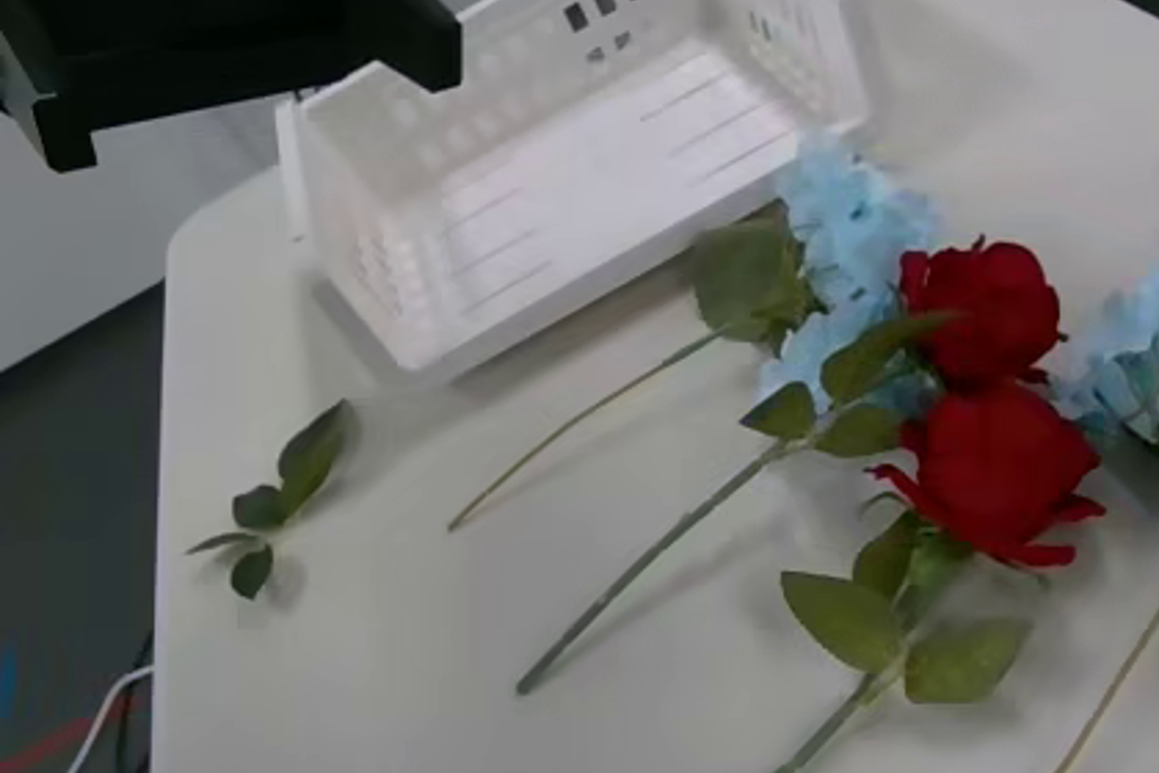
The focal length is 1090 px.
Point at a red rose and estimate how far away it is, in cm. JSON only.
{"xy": [994, 470], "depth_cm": 42.9}
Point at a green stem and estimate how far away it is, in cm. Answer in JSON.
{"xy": [743, 478], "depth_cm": 55.5}
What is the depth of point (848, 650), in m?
0.42
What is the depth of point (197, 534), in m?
0.70
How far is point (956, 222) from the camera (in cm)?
62.5
